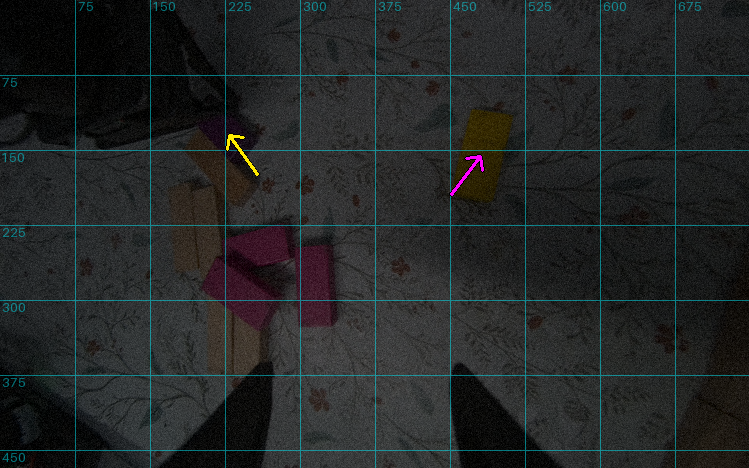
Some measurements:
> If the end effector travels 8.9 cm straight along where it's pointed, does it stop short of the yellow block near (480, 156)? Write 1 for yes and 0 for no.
1
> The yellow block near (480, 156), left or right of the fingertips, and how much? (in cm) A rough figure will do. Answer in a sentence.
The lateral move that lines the hand up with the yellow block near (480, 156) is 8 cm right.
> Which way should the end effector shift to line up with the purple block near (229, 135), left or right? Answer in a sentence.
Horizontally, the purple block near (229, 135) is offset from the gripper to the left.
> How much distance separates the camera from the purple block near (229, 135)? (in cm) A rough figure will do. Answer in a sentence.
In camera coordinates, the purple block near (229, 135) has a depth of 23 cm.
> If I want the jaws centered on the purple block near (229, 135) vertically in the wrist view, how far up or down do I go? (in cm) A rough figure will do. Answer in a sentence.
Viewed through the wrist-mounted camera, the purple block near (229, 135) is displaced vertically from the gripper's boresight by 5 cm up.
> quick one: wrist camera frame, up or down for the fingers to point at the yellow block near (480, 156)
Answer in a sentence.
In this camera frame, the fingers aim at the yellow block near (480, 156) once they move up.
